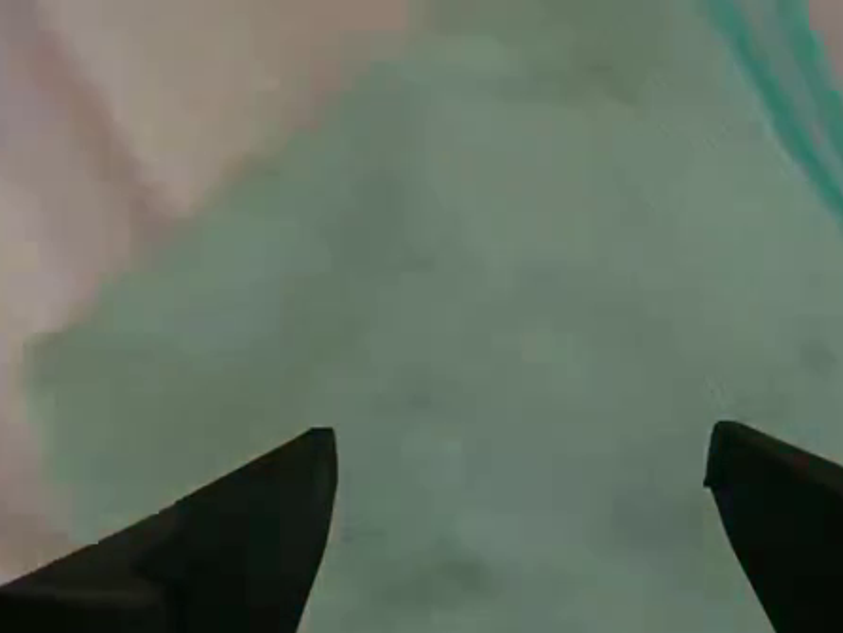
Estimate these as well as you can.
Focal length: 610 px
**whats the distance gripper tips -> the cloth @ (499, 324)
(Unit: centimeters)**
~5.7 cm

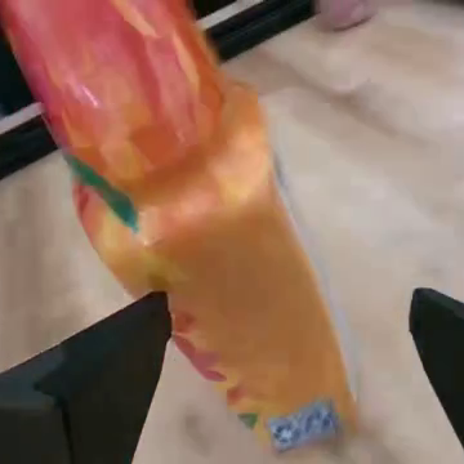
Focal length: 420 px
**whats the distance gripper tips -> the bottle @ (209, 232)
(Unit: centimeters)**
~2.8 cm

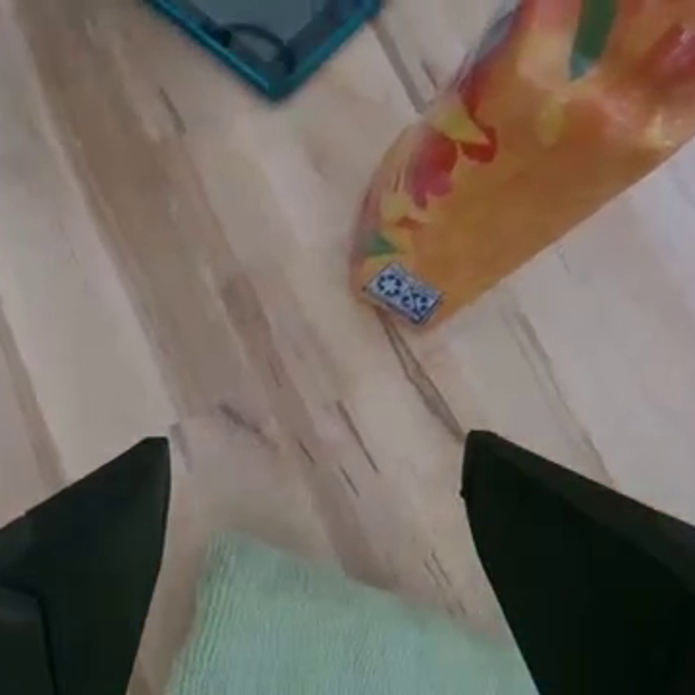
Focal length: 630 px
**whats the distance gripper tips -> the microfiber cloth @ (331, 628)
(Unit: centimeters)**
~15.2 cm

